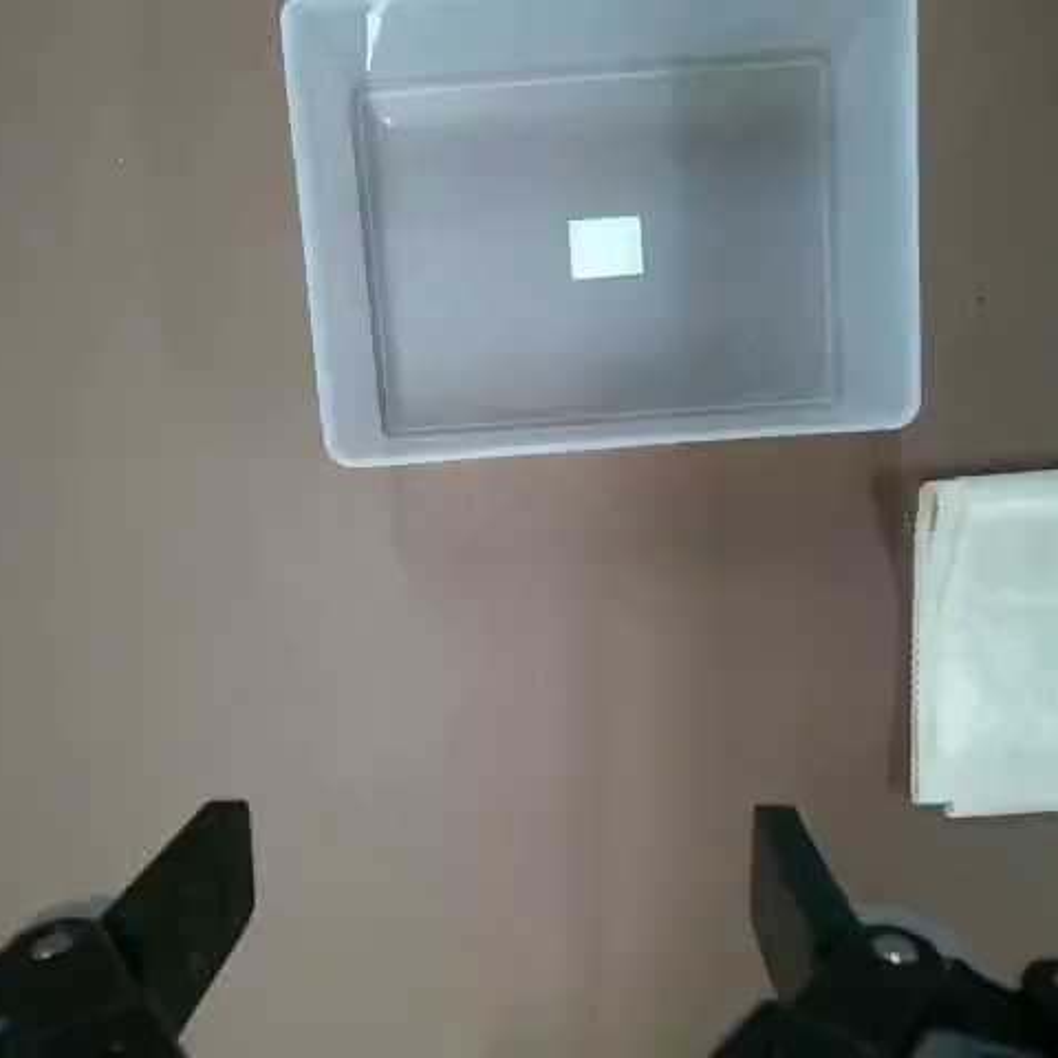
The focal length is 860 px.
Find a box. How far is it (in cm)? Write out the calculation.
Pixel: (340, 289)
Edge pixels: (302, 233), (917, 229)
Size in pixels = √((917 − 302)² + (233 − 229)²) = 615 px
True size ≈ 32.4 cm
Depth = focal length × true size ÷ size in pixels = 860 × 32.4 ÷ 615 = 45.3 cm
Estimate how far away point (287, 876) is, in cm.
60.8
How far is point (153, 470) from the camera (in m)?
0.565
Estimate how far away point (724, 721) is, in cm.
59.1
